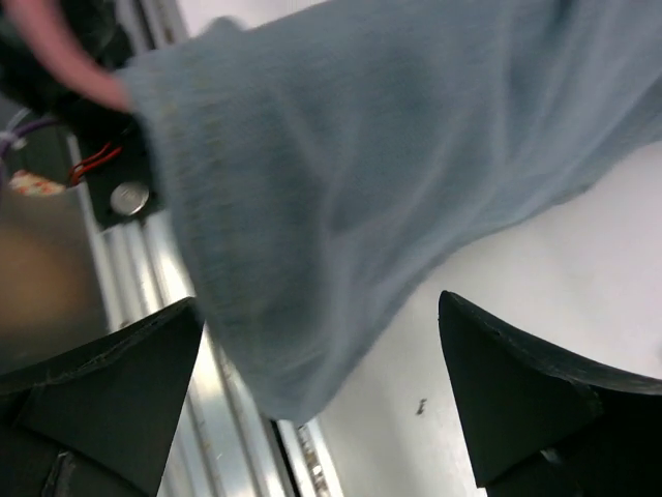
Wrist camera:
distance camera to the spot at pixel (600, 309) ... 29.1 centimeters
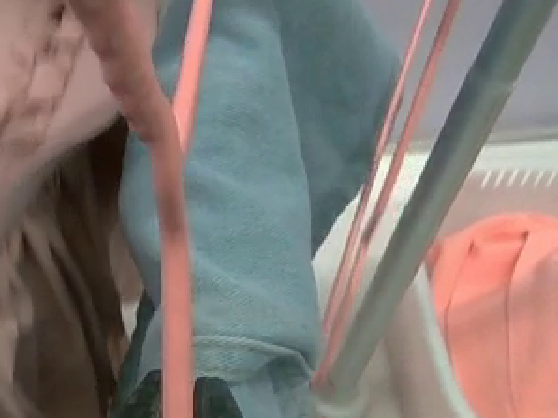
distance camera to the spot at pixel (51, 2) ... 28.4 centimeters
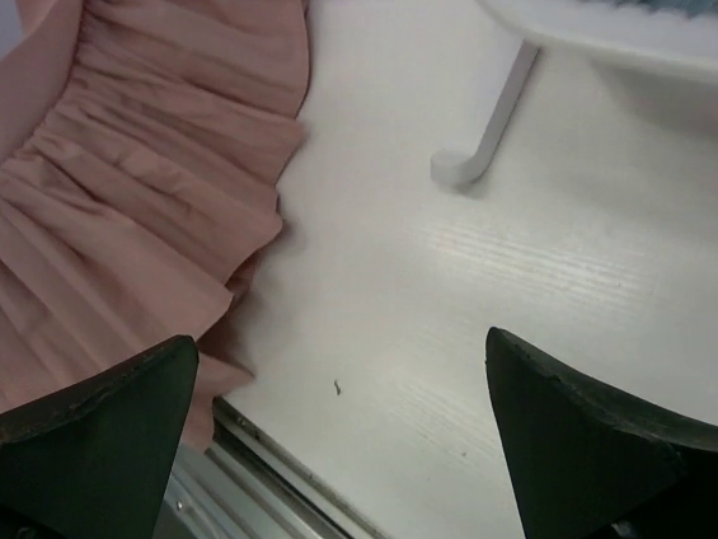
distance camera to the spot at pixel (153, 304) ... 39.6 centimeters
